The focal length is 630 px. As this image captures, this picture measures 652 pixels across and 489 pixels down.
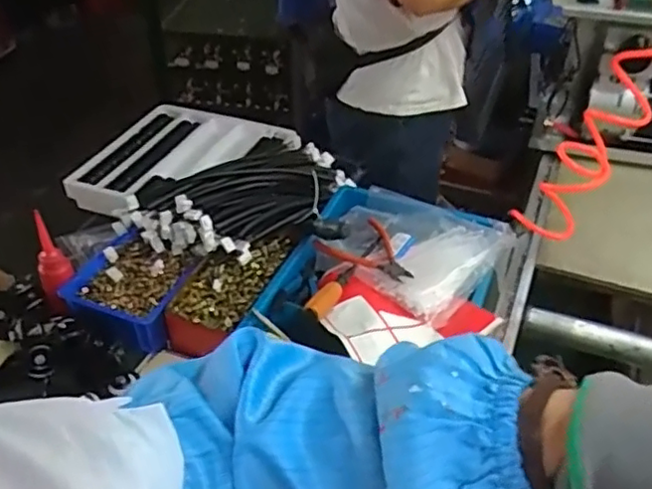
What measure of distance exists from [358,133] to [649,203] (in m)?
0.613

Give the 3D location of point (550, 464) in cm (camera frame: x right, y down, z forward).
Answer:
(8.7, 8.5, 23.6)

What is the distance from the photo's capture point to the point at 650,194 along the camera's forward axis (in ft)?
4.208

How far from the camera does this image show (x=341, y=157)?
4.272 feet

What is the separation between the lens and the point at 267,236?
0.946 m

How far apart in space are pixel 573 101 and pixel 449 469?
1.259 meters

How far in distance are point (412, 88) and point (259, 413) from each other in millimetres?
969

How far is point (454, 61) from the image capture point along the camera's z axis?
115.3 cm

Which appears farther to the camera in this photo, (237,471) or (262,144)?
(262,144)

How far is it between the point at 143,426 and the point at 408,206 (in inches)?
30.20

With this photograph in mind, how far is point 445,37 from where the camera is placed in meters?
1.145

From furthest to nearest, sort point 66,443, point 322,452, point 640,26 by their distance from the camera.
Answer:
point 640,26 → point 322,452 → point 66,443

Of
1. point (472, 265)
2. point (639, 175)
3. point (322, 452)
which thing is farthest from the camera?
point (639, 175)

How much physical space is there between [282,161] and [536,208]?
492 mm

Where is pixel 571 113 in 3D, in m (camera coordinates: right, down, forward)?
(0.524, -0.277, 1.354)

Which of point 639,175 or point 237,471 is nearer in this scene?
point 237,471

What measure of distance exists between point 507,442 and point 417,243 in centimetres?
69.8

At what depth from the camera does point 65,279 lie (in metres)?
0.866

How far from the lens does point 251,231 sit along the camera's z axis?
0.902 meters

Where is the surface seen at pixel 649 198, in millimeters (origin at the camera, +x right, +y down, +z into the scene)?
(661, -93, 1283)

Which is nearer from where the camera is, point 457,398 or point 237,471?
point 457,398

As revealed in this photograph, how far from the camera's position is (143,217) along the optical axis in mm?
911

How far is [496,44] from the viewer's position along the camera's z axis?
1.319 meters
